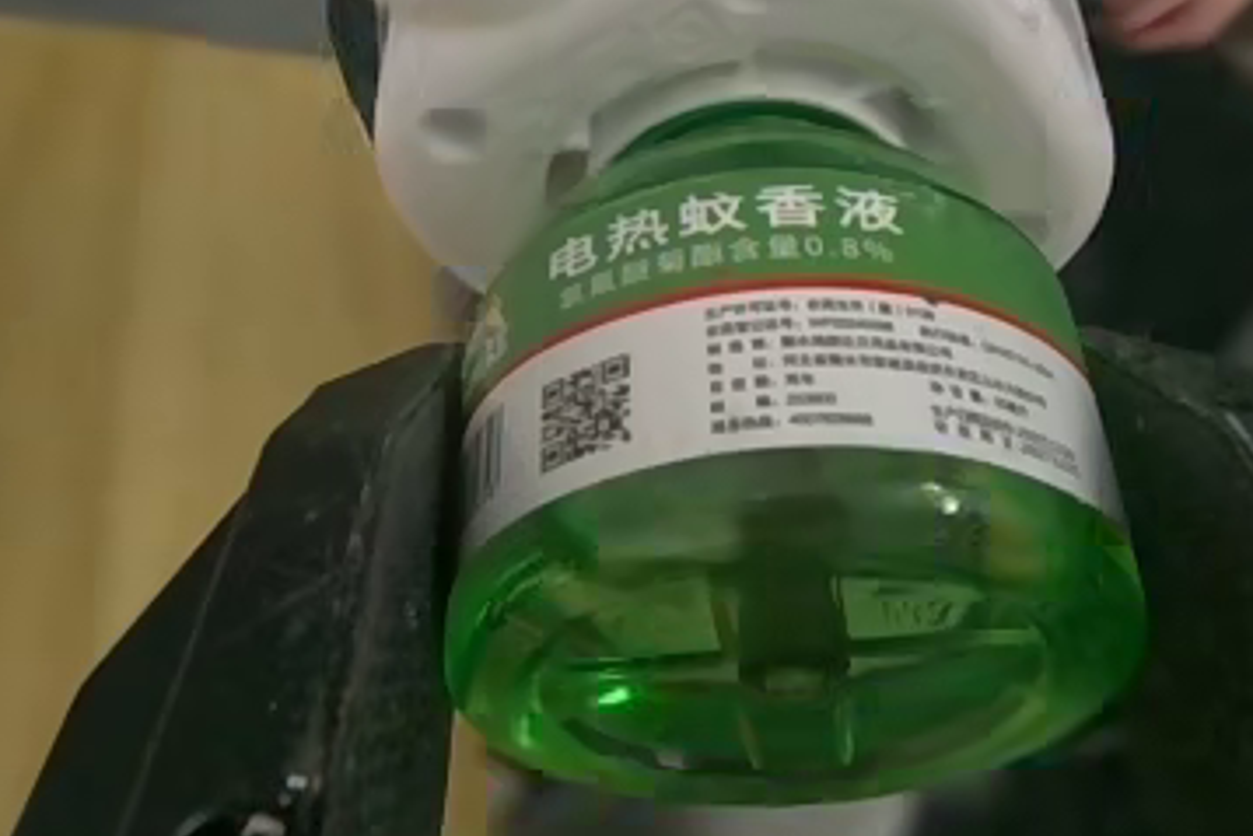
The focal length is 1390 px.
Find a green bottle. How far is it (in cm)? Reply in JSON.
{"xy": [796, 515], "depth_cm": 7.0}
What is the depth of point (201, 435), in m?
0.429
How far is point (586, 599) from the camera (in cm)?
7.3
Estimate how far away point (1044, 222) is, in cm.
10.5
